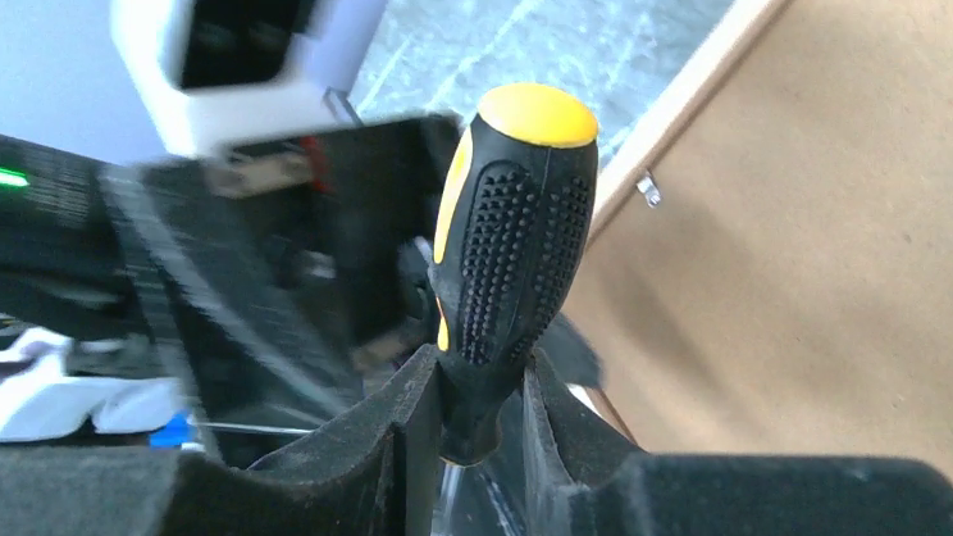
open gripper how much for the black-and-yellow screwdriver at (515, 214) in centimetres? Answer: roughly 2.7 centimeters
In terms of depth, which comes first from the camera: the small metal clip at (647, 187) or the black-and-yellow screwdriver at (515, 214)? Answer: the black-and-yellow screwdriver
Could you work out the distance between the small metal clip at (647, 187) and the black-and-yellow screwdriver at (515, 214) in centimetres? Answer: roughly 21.7 centimeters
